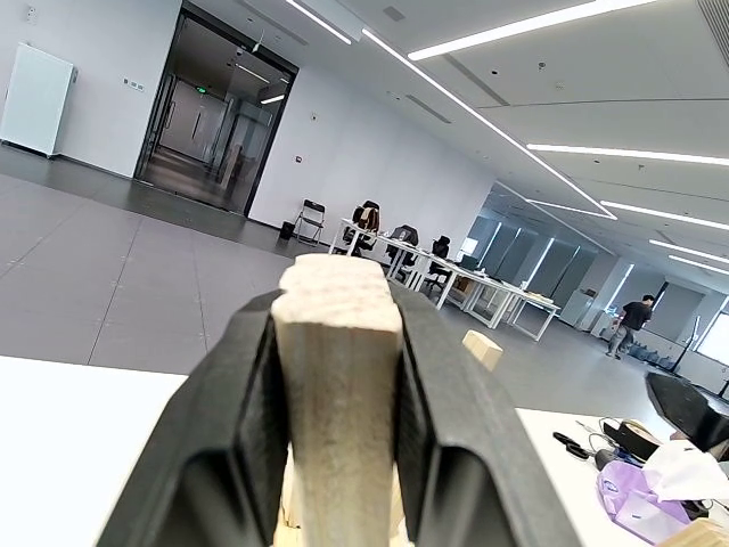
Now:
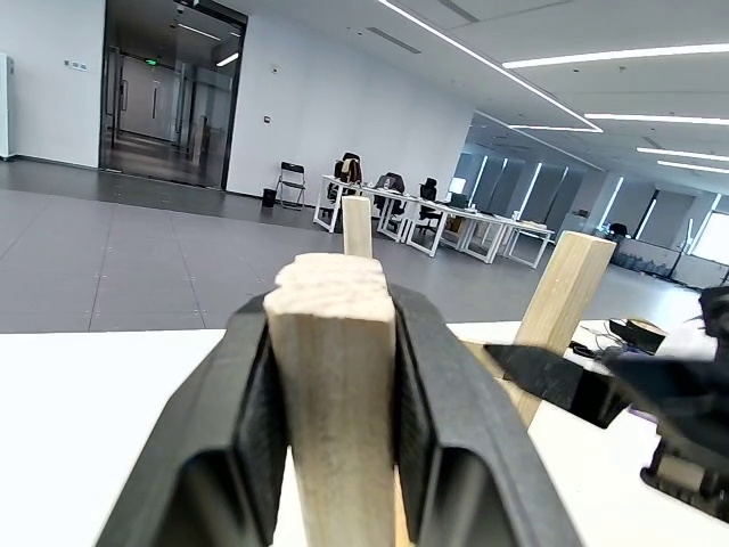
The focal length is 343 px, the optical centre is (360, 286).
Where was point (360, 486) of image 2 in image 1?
moved
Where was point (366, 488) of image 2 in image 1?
moved
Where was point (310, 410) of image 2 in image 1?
on the gripper
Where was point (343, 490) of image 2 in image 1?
moved
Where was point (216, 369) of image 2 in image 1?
on the gripper
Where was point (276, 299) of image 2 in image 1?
on the gripper
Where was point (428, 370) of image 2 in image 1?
on the gripper
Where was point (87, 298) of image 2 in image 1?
[99, 306]
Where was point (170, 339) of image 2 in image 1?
hidden
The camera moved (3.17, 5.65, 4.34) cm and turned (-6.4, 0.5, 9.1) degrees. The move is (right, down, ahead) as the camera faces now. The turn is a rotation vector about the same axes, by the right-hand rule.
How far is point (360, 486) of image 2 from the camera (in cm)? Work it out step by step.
Match in image 1: it moved, so can't triangulate
Depth by eye ≈ 7.7 cm
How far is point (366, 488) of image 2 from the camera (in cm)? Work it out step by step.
Match in image 1: it moved, so can't triangulate
Depth by eye ≈ 7.7 cm
